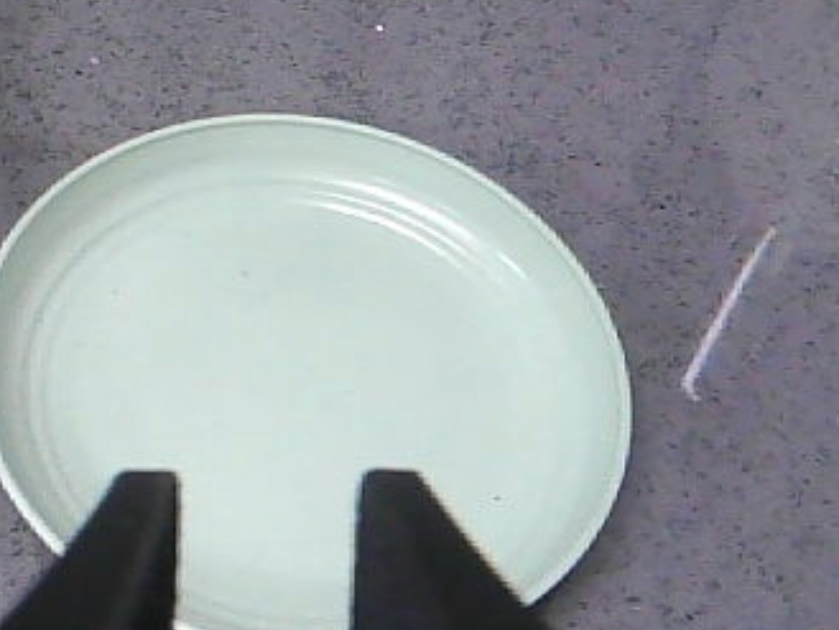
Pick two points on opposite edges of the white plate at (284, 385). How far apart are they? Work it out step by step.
Real span ≈ 19.4 cm
Opposite edges: (1, 477), (591, 286)
Span in pixels = √((591 − 1)² + (477 − 286)²) = 620 px
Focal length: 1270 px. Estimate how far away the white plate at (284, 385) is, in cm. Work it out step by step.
Distance from the camera = focal length × real span ÷ span in pixels = 1270 × 19.4 ÷ 620 = 39.7 cm
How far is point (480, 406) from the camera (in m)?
0.395
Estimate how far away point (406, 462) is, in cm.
37.8
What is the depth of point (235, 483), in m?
0.370
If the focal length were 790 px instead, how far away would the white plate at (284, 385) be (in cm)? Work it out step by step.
Distance from the camera = focal length × real span ÷ span in pixels = 790 × 19.4 ÷ 620 = 24.7 cm
